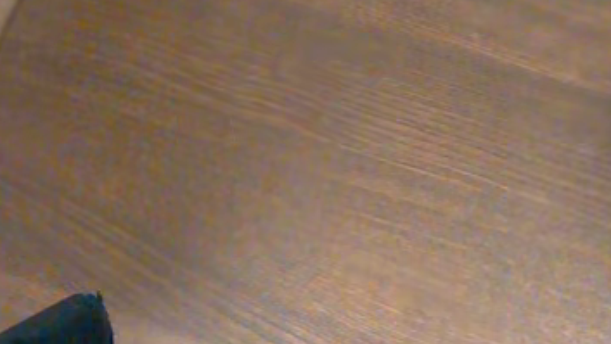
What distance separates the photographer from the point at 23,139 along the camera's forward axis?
0.497m

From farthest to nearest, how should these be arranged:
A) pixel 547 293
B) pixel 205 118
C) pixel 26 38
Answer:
1. pixel 26 38
2. pixel 205 118
3. pixel 547 293

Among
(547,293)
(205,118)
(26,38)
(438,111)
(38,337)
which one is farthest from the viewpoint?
(26,38)

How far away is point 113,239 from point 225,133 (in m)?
0.117

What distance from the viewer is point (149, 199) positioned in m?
0.468

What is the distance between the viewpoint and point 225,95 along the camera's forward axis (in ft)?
1.537

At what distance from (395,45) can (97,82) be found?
9.75 inches

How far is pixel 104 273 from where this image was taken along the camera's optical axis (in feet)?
1.530

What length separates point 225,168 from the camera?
45.9cm

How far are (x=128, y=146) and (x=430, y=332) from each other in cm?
27.7

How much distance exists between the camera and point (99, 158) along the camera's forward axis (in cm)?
48.2

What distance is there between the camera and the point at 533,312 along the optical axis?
397 mm

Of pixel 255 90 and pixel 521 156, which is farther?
pixel 255 90

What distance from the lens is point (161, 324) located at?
452 mm

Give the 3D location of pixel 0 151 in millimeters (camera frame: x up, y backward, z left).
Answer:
(19, -500, 243)

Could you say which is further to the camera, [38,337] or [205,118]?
[205,118]

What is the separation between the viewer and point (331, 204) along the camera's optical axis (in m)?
0.438

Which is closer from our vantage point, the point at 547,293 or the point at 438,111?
the point at 547,293

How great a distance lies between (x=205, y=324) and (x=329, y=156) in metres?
0.155

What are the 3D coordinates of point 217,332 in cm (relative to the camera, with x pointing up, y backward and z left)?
(-11.8, -44.2, 6.3)

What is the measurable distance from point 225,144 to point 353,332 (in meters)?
0.176

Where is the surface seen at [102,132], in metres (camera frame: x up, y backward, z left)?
(0.034, -0.485, 0.161)

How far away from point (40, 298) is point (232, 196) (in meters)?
0.164
